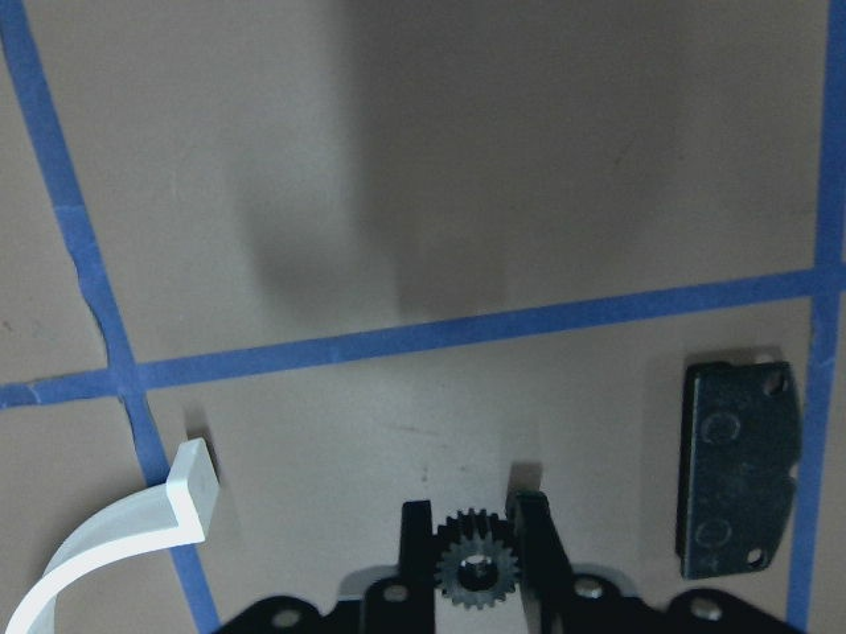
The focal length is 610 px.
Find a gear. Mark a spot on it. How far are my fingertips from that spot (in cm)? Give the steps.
Where the fingertips would meet: at (474, 539), depth: about 16.0 cm
Gear: at (477, 573), depth: about 15.5 cm
Forward = object depth - fingertip depth = 15.5 - 16.0 = -0.5 cm
Right of the fingertips: about 0.0 cm
Down from the fingertips: about 0.7 cm
Total distance = sqrt(forward^2 + right^2 + down^2) = sqrt((-0.5)^2 + 0.0^2 + 0.7^2) = 0.9 cm
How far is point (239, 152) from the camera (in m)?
0.185
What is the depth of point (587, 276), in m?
0.204
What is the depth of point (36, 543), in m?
0.227
